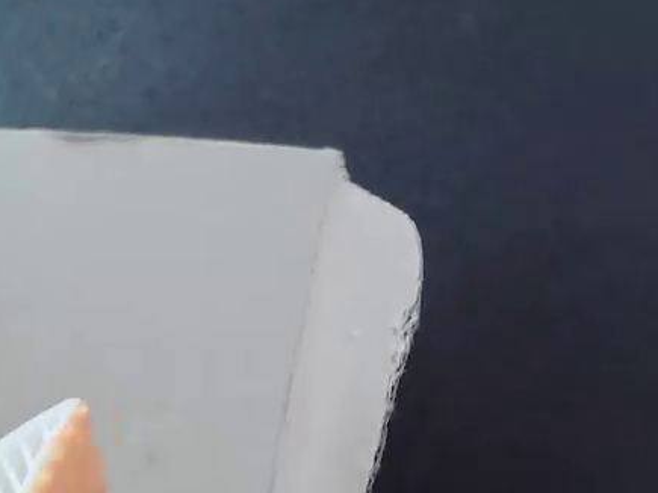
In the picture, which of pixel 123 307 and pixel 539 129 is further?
pixel 539 129

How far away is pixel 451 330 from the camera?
1.016 ft

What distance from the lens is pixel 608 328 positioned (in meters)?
0.296

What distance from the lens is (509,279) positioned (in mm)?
313

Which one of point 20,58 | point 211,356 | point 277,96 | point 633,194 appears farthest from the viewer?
point 20,58

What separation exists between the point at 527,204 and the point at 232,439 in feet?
0.564

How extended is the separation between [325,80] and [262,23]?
52 millimetres

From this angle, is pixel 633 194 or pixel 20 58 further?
pixel 20 58

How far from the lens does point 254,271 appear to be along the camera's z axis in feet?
0.694

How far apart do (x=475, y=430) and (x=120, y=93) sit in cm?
23.4

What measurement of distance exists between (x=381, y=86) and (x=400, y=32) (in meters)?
0.031

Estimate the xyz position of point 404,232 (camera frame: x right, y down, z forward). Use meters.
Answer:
(0.013, -0.002, 0.140)

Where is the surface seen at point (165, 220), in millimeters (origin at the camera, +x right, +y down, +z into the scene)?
(-44, -7, 222)

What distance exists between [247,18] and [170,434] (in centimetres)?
24.7

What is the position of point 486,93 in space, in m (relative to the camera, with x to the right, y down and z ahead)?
(0.066, -0.066, 0.348)

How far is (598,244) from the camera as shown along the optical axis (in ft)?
1.019

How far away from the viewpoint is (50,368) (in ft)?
0.718

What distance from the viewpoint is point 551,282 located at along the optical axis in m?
0.309

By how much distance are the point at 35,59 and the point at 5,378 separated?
0.824ft

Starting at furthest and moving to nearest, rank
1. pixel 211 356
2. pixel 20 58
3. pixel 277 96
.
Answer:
1. pixel 20 58
2. pixel 277 96
3. pixel 211 356

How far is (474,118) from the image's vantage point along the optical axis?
344 millimetres

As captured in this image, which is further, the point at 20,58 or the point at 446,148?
the point at 20,58

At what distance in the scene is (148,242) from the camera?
0.726 ft
